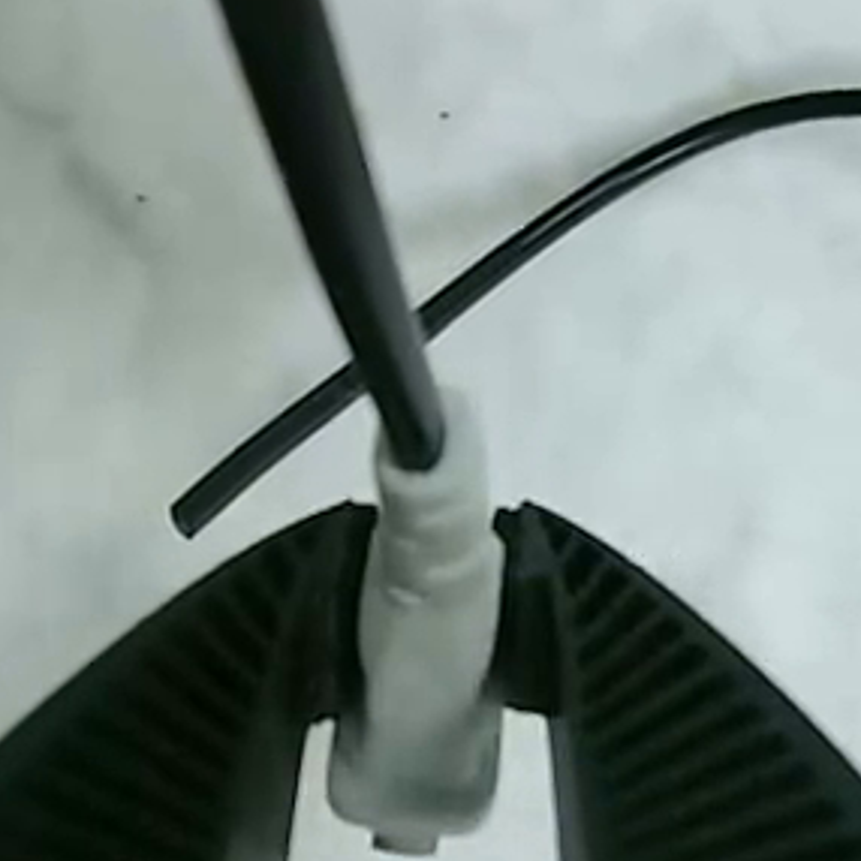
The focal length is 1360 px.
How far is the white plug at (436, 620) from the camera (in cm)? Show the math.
Real size ≈ 1.2 cm
Edges: (360, 610), (494, 629)
Size in the image = √((494 - 360)² + (629 - 610)²) = 135 px
Distance from the camera = focal length × real size / size in the image = 1360 × 1.2 / 135 = 12.1 cm
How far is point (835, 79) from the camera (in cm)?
16.2
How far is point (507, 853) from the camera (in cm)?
19.0
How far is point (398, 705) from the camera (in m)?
0.120
